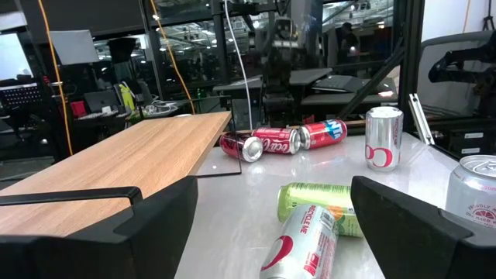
As viewed from the wrist camera, by how much is the silver can at (470,198) above or below the gripper's line? [centimetres] No need to be exact. Leave out the unit. Use signs: + is up.
-8
What is the depth value of the green can at (326,194)? [centimetres] No need to be exact. Leave out the unit.
34
Please estimate the fingertips' distance from the canned beverage at (384,116). [centimetres] No need to be exact. Leave out the unit.
44
To line the tool tip up with the green can at (326,194), do you move up or down in the image?
down
The green can at (326,194) — left of the gripper or not?
no
